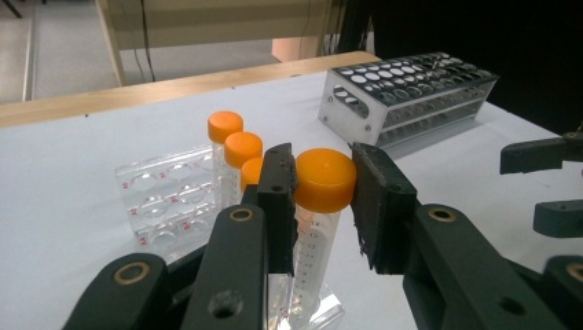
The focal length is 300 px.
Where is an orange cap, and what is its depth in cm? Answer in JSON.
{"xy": [226, 121], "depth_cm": 17.5}
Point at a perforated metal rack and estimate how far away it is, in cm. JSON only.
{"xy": [391, 99], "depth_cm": 33.1}
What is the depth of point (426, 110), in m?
0.372
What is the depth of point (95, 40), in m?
2.266
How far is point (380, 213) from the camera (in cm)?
8.0
